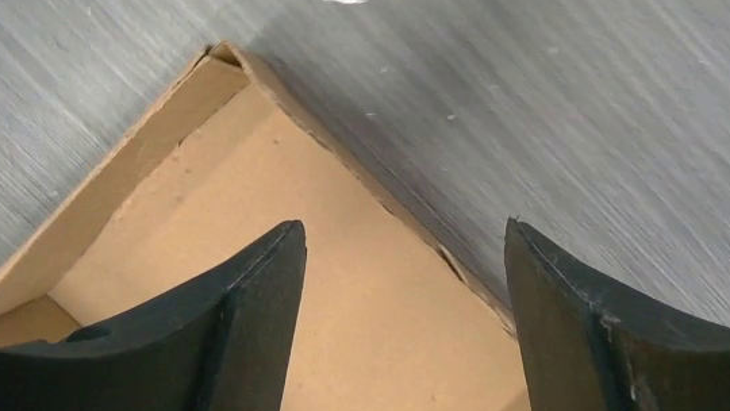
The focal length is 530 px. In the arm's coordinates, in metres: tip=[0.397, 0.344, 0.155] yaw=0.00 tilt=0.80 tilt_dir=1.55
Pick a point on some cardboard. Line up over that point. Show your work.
Cardboard: at (407, 387)
Spot straight below the gripper: (399, 178)
Offset right in the image ≈ 0.004 m
Offset up in the image ≈ -0.120 m
Image right, in the arm's axes = (cos(yaw), sin(yaw)) = (cos(0.00), sin(0.00)) = (1.000, 0.000)
Image up, in the arm's axes = (-sin(yaw), cos(yaw)) = (0.000, 1.000)
Move = offset right * image right + offset up * image up = 0.004 * (1.000, 0.000) + (-0.120) * (0.000, 1.000) = (0.004, -0.120) m
New position = tip + move = (0.397, 0.344) + (0.004, -0.120) = (0.401, 0.224) m
Length of the move = sqrt(0.004^2 + (-0.120)^2) = 0.120 m
Lined up before moving (within 0.02 m)? 0.120 >= 0.02, so no
